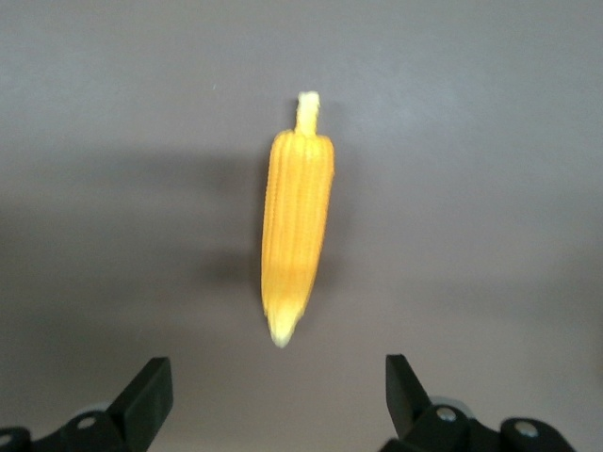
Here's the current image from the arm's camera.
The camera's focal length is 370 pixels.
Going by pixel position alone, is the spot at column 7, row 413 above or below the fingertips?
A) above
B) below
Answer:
B
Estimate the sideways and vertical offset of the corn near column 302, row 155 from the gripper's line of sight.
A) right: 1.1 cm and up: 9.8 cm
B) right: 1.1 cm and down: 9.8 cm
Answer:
A
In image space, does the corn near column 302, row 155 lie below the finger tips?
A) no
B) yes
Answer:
A
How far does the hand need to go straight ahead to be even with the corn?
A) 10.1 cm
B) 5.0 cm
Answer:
A
